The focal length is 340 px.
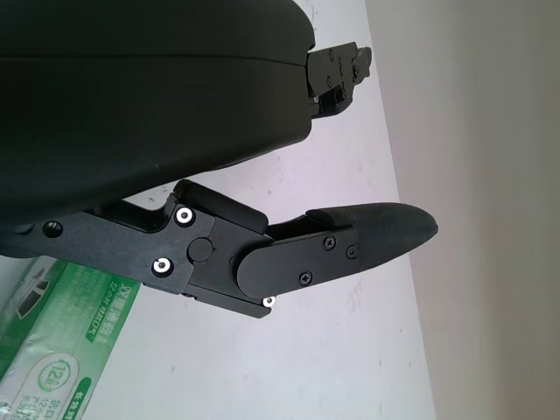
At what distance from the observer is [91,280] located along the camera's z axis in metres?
0.09

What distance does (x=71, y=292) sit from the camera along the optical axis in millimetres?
90

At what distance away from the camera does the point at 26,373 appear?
7.9 centimetres

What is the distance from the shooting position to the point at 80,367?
0.287ft

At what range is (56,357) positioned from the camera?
3.31 inches

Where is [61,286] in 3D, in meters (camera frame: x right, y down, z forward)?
(-0.056, 0.021, 0.088)

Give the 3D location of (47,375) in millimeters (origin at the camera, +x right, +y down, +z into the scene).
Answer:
(-56, 41, 82)

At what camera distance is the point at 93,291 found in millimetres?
94

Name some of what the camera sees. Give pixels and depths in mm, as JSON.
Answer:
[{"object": "packet", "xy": [61, 341], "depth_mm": 86}]

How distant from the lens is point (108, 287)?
0.319ft

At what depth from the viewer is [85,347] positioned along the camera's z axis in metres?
0.09
